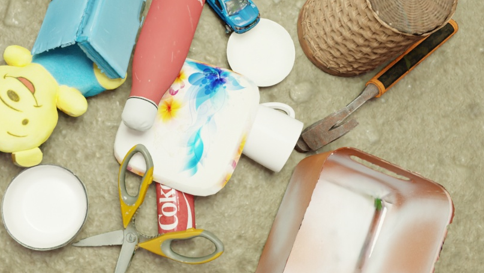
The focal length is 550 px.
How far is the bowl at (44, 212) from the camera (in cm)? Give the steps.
Endpoints: (1, 207), (88, 207)
True size ≈ 11.9 cm
Apparent size = 88 - 1 = 87 px
Depth = focal length · true size / apparent size = 550 · 11.9 / 87 = 75.2 cm
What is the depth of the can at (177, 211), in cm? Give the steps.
Endpoints: (160, 183), (160, 234)
True size ≈ 7.2 cm
Apparent size = 234 - 183 = 51 px
Depth = focal length · true size / apparent size = 550 · 7.2 / 51 = 77.6 cm
